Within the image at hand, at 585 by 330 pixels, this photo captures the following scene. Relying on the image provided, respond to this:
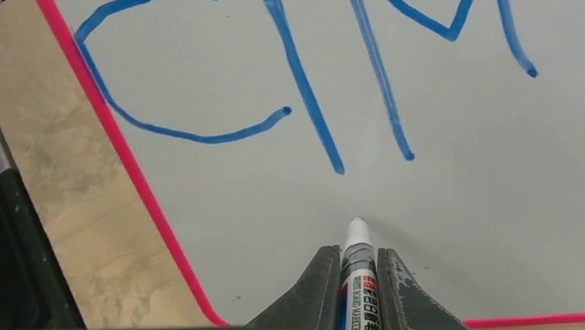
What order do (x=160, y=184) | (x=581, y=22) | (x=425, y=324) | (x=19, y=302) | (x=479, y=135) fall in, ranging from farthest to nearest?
1. (x=19, y=302)
2. (x=160, y=184)
3. (x=479, y=135)
4. (x=581, y=22)
5. (x=425, y=324)

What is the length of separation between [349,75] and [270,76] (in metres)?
0.027

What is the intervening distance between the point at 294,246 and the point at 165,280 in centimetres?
13.2

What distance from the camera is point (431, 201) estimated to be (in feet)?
0.606

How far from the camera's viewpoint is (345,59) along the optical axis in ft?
0.541

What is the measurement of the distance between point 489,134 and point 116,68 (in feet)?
0.431

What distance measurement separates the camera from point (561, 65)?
0.489 feet

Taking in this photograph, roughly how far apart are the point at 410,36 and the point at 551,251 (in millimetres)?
106

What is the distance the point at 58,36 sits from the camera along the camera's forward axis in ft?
0.588

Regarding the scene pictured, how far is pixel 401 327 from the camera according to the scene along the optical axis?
83mm

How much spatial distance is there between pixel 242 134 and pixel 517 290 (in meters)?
0.133

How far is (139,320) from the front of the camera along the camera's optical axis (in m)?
0.310

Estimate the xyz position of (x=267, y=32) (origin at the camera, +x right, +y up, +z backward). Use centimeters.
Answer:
(-0.8, 4.3, -16.5)

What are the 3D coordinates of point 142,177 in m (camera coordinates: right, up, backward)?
(-0.058, -0.005, -0.206)

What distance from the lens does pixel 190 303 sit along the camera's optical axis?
298mm

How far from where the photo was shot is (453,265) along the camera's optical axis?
0.199 meters

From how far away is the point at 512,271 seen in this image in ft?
0.641

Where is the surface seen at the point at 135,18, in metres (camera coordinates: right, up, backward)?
(-0.050, 0.047, -0.169)

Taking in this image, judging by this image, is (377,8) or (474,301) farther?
(474,301)

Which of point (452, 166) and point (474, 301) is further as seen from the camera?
point (474, 301)

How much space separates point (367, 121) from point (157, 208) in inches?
3.79

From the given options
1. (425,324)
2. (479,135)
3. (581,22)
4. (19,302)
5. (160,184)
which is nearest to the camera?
(425,324)

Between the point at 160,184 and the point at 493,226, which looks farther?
the point at 160,184
